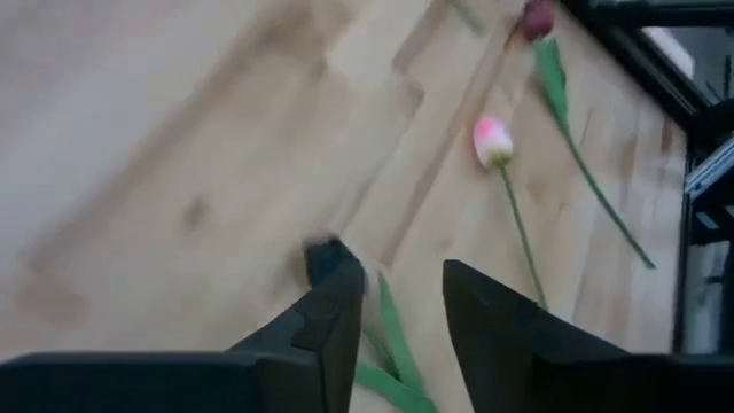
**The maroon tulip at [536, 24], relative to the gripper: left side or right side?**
right

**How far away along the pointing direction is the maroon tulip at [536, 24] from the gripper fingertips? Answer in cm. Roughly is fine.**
35

